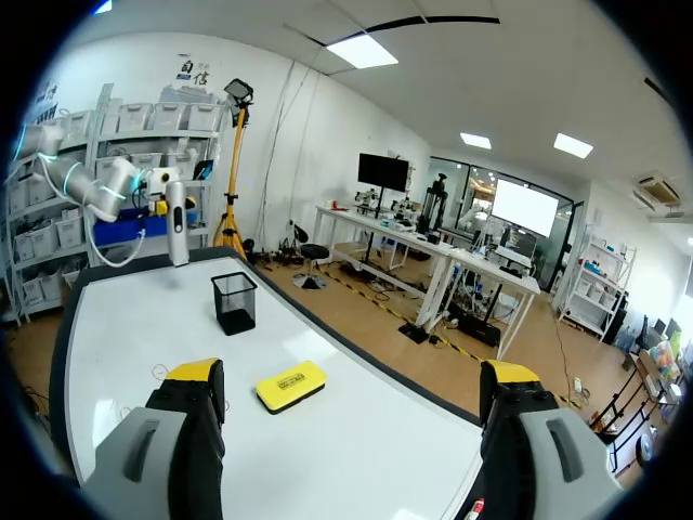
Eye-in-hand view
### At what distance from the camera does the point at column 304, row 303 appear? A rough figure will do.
2.0 meters

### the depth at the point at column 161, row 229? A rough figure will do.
1.4 meters

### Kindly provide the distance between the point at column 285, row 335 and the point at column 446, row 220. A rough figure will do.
5.9 meters

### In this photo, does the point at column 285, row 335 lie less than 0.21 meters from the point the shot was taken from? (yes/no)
no

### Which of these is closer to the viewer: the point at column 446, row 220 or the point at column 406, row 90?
the point at column 406, row 90

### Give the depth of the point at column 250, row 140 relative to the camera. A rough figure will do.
2.1 meters

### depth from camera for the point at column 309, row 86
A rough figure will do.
2.3 meters

